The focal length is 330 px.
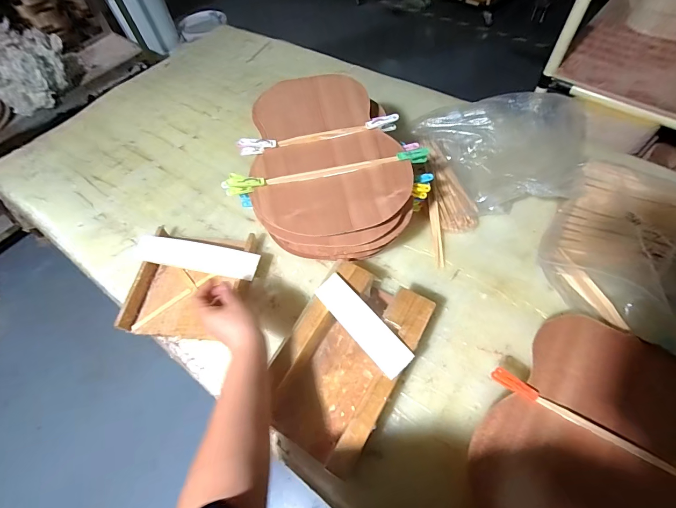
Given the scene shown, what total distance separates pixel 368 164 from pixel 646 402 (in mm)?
514

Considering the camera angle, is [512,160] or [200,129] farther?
[200,129]

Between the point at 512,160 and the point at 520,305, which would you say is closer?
the point at 520,305

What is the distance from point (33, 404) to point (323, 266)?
5.418 ft

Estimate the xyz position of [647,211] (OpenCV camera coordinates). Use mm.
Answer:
(532, -73, 575)

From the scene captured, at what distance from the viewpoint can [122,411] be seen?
5.150 ft

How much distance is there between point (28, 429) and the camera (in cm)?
139.6

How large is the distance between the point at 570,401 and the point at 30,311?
6.965ft

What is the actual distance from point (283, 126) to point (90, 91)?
159.9cm

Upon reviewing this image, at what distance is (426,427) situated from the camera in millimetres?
476

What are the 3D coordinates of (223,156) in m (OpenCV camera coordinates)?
(-0.278, -0.236, 0.810)

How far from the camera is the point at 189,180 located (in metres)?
0.78

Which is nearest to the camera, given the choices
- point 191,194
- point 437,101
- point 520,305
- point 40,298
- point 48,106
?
point 520,305

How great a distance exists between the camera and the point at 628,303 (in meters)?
0.52

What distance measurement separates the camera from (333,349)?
538 mm

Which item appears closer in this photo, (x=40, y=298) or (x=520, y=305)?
(x=520, y=305)

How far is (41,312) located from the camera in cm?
162.2

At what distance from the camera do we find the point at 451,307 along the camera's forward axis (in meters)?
0.57

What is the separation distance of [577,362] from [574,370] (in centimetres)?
1.2

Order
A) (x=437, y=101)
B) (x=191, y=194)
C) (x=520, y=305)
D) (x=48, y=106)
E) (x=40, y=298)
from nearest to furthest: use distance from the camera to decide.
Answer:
(x=520, y=305)
(x=191, y=194)
(x=437, y=101)
(x=48, y=106)
(x=40, y=298)

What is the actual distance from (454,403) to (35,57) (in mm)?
1908

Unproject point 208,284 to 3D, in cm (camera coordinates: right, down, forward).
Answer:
(-19.3, 4.5, 49.8)

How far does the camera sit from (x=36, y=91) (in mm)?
1381
